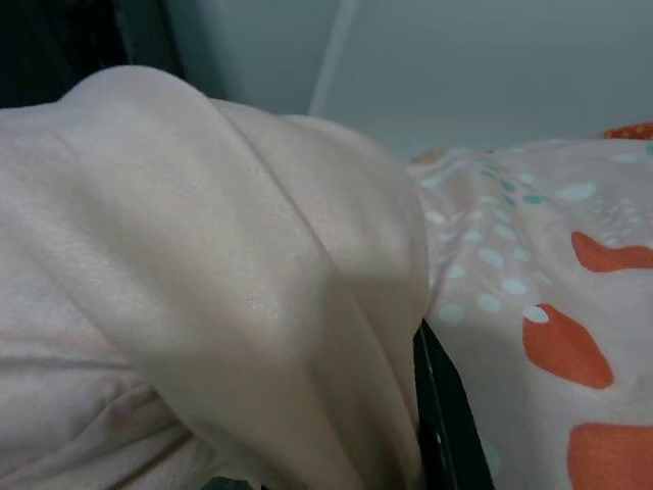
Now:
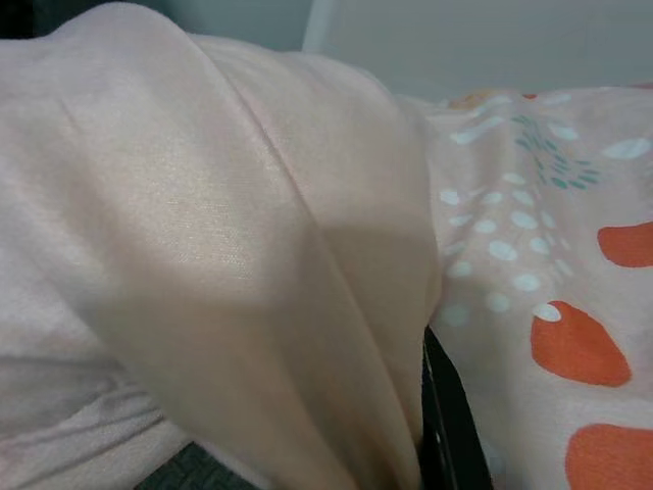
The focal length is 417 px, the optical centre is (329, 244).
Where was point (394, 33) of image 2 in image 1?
[380, 91]
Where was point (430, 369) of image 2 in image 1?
on the gripper
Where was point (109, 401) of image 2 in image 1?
moved
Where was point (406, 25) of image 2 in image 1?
[389, 86]
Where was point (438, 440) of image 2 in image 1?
on the gripper
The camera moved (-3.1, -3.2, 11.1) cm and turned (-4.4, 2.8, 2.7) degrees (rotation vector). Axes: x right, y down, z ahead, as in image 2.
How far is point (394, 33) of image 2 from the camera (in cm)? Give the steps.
In image 1: (380, 91)
Lens distortion: small
With the camera's turn undone = (380, 91) rotated by (4.4, -2.8, -2.7) degrees = (353, 52)
Shift in x = 353 − 394 = -41 px
Pixels from centre = 353 − 329 = 24 px
Depth = (focal length × move right − pixels from centre × move ahead) / shift = (417 × (-3.1) − 24 × 11.1) / (-41) = (-1292.7 − 266.4) / (-41) = -1559.1 / (-41) = 38.0 cm
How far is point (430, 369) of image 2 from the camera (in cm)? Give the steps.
In image 1: it moves with the camera, so can't triangulate
Estimated depth ≈ 7.6 cm
